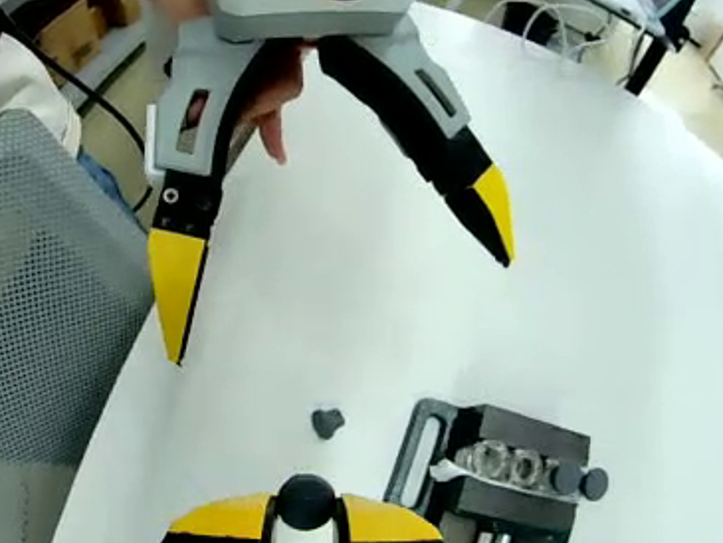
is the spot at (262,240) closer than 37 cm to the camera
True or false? true
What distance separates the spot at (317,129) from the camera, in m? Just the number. 0.350
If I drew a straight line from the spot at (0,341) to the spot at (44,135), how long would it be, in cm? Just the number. 13.0
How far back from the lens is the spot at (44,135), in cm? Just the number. 17.4
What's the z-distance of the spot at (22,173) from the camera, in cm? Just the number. 17.1
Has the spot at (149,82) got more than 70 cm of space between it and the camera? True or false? true
